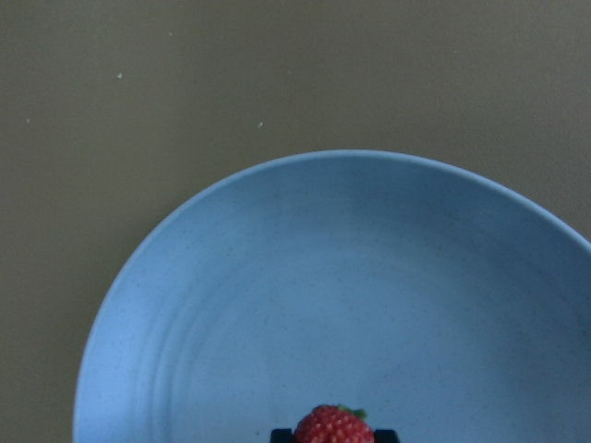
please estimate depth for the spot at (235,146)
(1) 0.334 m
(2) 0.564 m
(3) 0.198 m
(3)
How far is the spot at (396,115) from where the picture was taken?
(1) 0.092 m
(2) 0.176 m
(2)
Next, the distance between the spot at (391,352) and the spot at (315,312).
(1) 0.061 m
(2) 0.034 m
(2)
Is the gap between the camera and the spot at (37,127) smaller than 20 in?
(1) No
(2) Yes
(2)
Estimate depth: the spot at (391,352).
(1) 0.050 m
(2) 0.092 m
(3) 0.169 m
(3)
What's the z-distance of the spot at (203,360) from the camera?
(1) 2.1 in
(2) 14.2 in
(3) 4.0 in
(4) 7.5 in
(4)
